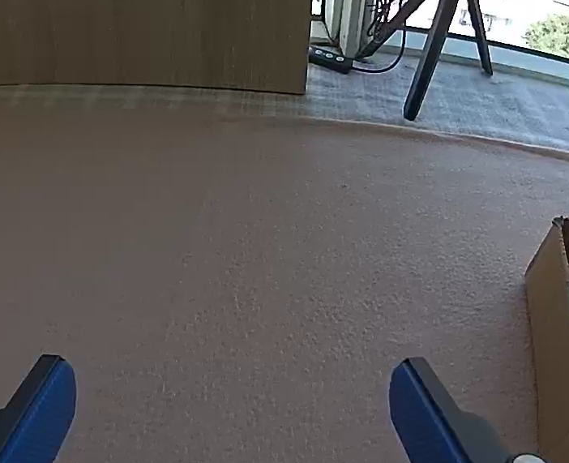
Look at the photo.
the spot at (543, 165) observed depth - 47.1 cm
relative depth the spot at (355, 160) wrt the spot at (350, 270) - 8.8 cm
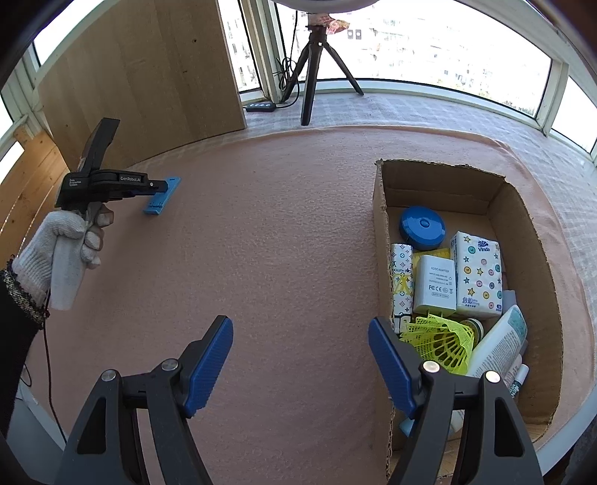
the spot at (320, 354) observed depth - 18.2 cm
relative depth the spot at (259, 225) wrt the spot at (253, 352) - 6.6 cm
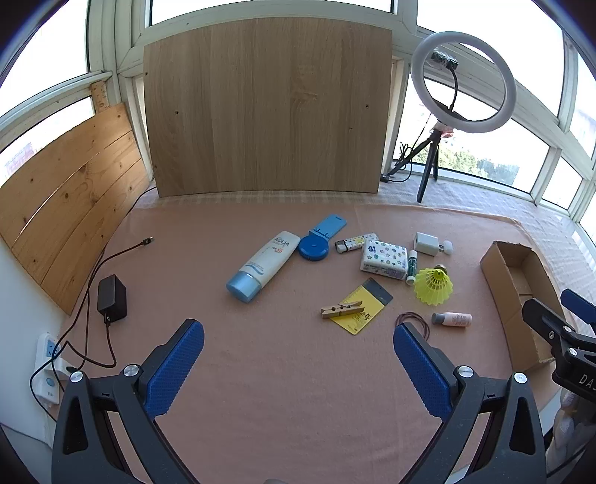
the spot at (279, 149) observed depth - 46.8 cm
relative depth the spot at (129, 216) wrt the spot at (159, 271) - 11.1 cm
